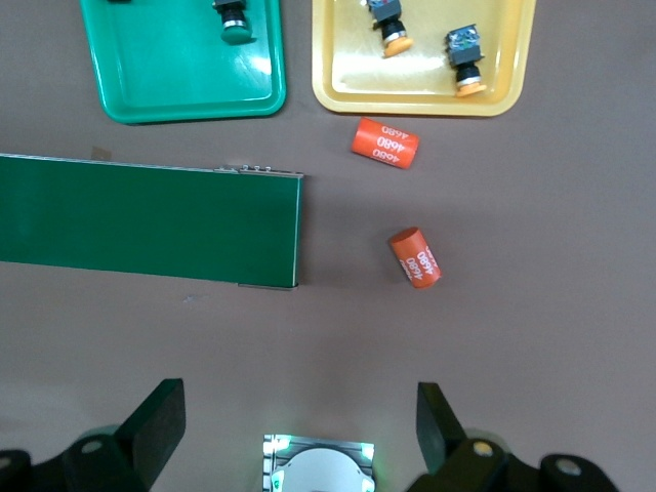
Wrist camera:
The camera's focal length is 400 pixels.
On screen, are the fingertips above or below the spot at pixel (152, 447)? Above.
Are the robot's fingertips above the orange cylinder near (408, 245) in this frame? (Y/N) N.
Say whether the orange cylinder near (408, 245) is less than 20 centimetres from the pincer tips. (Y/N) N.
